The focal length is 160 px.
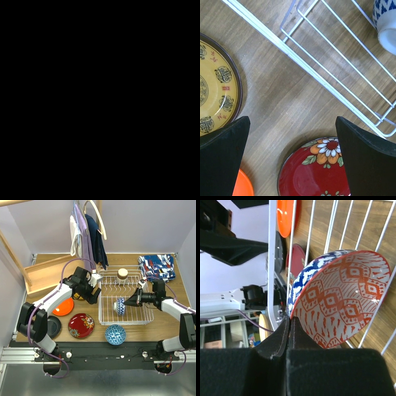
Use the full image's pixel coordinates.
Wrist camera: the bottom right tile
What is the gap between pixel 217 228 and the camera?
249mm

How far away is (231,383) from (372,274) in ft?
0.59

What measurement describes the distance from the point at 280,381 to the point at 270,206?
0.22 meters

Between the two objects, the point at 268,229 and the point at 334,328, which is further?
the point at 268,229

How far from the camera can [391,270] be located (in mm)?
187

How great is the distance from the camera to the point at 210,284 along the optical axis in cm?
80.5

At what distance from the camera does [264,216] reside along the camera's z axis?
0.71m

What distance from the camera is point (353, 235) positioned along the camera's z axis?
0.24 meters

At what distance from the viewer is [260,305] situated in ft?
1.87

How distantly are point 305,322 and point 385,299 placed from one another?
0.11m

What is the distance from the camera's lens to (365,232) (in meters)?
0.21

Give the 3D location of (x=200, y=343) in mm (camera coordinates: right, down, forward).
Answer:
(-1488, 702, 2422)

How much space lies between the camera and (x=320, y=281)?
0.17m

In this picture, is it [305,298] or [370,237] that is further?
[370,237]

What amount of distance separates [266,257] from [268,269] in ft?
2.02

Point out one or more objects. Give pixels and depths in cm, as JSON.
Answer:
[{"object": "bowl", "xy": [342, 298], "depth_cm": 19.5}]

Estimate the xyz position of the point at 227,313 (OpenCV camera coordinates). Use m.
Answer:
(-0.251, 0.054, 0.566)

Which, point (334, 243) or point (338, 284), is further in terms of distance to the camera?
point (334, 243)
